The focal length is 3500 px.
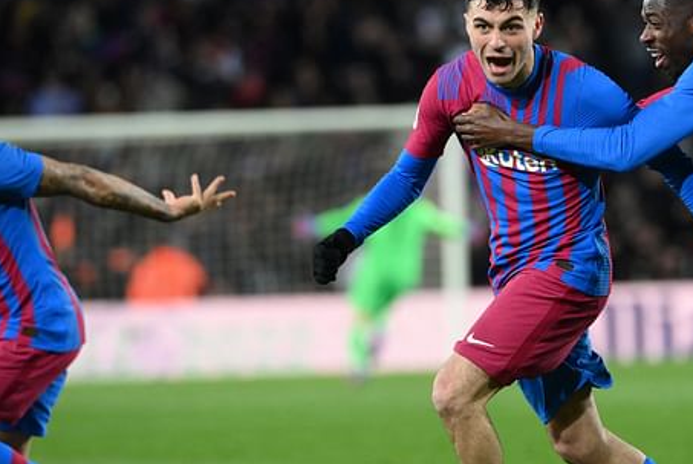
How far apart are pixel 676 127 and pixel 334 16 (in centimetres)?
2995

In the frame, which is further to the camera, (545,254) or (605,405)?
(605,405)

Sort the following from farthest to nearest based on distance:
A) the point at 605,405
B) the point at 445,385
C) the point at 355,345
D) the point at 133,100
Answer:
the point at 133,100, the point at 355,345, the point at 605,405, the point at 445,385

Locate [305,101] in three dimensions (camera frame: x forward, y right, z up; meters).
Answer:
(40.09, -0.47, 1.49)

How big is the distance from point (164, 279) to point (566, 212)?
2522 centimetres

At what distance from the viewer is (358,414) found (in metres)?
27.9

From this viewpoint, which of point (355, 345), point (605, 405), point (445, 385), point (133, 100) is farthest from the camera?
point (133, 100)

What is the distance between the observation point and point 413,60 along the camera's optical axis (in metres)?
40.9

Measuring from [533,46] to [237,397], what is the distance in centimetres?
1969

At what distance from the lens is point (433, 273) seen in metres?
38.1

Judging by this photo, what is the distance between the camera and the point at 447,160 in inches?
1428

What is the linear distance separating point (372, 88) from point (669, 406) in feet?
44.6

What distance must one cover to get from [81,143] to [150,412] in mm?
8243

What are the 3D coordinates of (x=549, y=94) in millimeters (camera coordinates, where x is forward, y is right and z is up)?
(11909, 692, 469)

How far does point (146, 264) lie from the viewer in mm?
37036

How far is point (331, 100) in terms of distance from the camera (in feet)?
134

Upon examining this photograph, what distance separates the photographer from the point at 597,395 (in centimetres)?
2825

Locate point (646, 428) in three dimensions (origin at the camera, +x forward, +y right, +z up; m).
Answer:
(24.42, 2.09, -1.37)

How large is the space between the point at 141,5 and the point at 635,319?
9306mm

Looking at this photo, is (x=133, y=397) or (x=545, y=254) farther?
(x=133, y=397)

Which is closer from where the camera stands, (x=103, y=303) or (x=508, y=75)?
(x=508, y=75)

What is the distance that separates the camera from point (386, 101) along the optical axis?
4066 cm

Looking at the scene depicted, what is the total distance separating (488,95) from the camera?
12.0 meters
